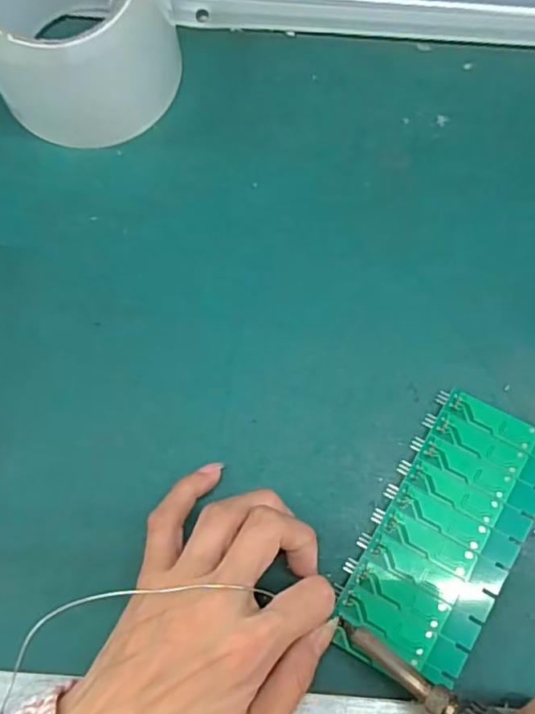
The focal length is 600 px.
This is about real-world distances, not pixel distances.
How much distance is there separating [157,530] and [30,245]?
0.176 m

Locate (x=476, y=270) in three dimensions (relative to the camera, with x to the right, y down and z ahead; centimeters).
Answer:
(11.4, -4.6, 33.3)

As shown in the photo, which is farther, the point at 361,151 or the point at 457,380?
the point at 361,151

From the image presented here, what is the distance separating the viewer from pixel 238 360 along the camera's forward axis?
318mm

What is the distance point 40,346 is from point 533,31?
1.114 ft

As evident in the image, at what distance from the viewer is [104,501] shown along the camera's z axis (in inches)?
11.71

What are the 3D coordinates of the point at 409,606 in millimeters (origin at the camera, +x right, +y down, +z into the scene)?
(67, 117, 269)

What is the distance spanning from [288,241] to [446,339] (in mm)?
100

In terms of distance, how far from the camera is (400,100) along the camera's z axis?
36.8cm

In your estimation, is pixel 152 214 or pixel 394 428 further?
pixel 152 214

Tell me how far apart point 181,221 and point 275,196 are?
54 mm

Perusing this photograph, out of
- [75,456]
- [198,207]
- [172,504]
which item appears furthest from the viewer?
[198,207]

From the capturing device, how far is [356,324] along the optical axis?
0.323m

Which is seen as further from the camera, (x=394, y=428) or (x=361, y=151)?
(x=361, y=151)

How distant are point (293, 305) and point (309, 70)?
0.148 meters

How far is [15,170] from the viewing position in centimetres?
36.6

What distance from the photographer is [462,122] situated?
36.2 cm

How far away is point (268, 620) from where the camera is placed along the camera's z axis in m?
0.234

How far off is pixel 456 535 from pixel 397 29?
0.302 meters

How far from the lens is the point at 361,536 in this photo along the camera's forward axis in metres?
0.287

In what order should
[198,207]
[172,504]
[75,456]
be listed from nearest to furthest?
[172,504] → [75,456] → [198,207]

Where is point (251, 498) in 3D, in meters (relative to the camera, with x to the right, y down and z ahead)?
(-0.007, 0.064, 0.267)

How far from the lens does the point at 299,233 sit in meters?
0.339
